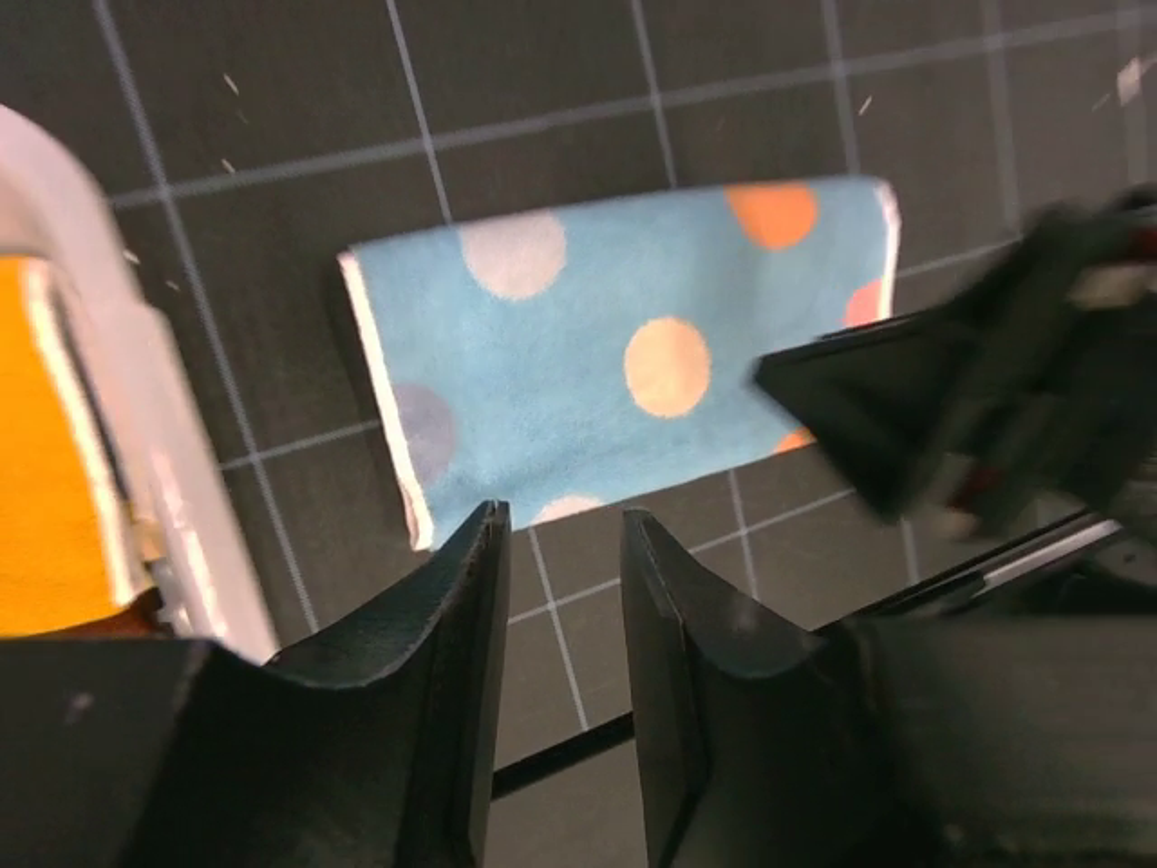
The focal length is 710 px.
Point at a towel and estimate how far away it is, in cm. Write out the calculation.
Pixel: (561, 353)
Opposite edges: (610, 200), (672, 483)
Size in the image = sqrt((672 - 610)**2 + (483 - 200)**2) = 290 px
Real size ~ 13.1 cm
Distance from the camera = focal length * real size / size in the image = 710 * 13.1 / 290 = 32.1 cm
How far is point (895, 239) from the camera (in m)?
0.349
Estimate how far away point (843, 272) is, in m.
0.345
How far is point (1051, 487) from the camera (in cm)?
19.3
